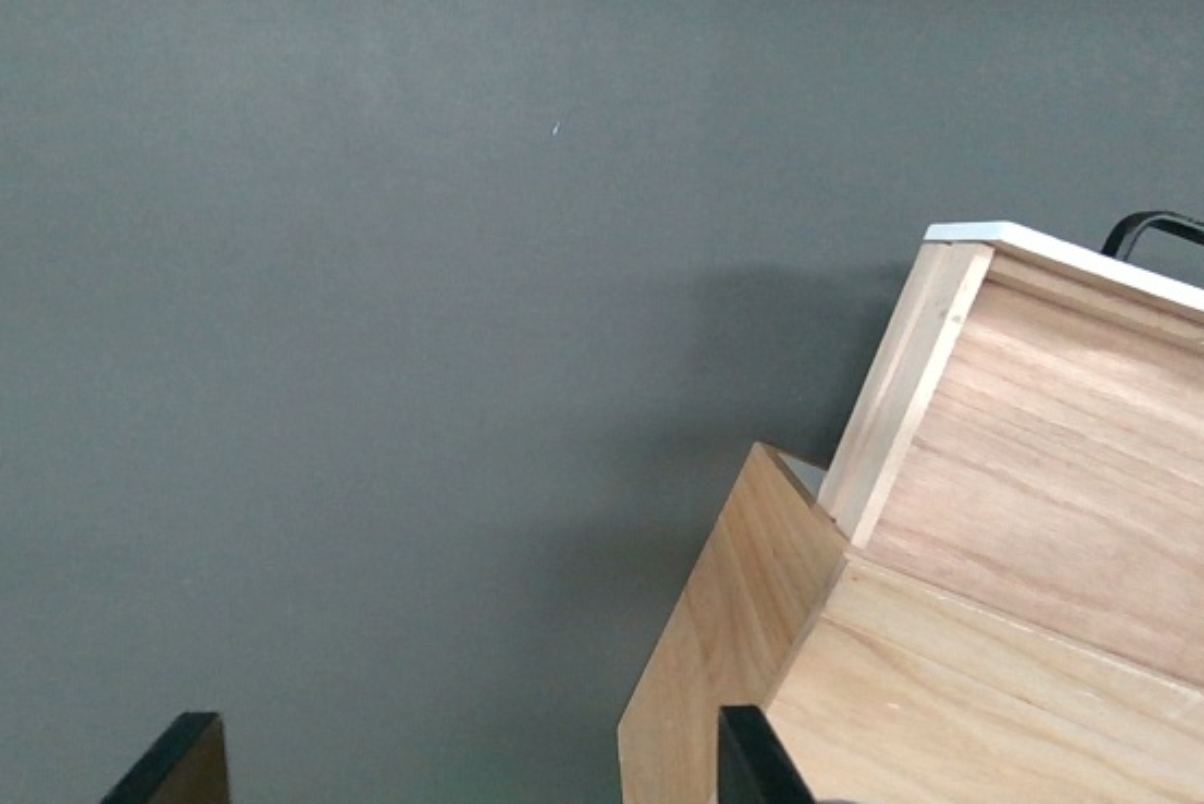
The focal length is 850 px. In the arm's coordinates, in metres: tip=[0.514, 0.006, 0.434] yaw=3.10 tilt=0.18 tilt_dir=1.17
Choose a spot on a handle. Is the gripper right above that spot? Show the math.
Handle: pixel (1172, 223)
Spot straight below the gripper: (552, 373)
Gap right in the picture: about 0.313 m
Gap up in the picture: about 0.097 m
Picture right, in the arm's axes = (cos(yaw), sin(yaw)) = (cos(3.10), sin(3.10)) = (-0.999, 0.042)
Picture up, in the arm's axes = (-sin(yaw), cos(yaw)) = (-0.042, -0.999)
Move = gap right * picture right + gap up * picture up = 0.313 * (-0.999, 0.042) + 0.097 * (-0.042, -0.999) = (-0.317, -0.084) m
Goal = tip + move = (0.514, 0.006) + (-0.317, -0.084) = (0.197, -0.078) m
Distance to move = sqrt((-0.317)^2 + (-0.084)^2) = 0.328 m
Lined up (within 0.02 m)? 0.328 >= 0.02, so no
